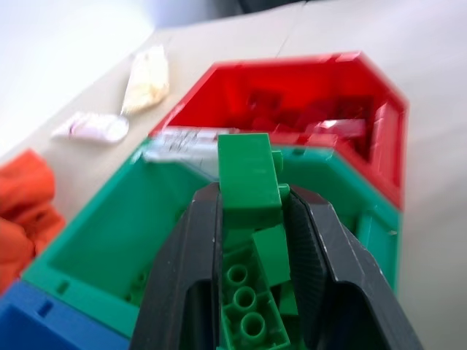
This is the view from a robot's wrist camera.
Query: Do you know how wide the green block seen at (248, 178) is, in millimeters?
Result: 18 mm
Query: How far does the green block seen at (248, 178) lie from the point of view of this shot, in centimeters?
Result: 9.4 cm
